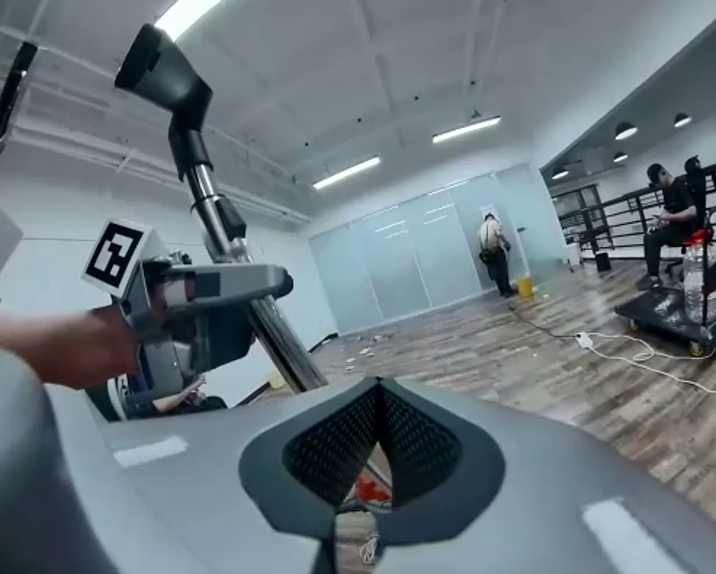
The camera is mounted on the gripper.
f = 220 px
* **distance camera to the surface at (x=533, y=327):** 1.89 m
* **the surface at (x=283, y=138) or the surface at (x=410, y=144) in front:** the surface at (x=283, y=138)
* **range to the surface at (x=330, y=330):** 5.05 m
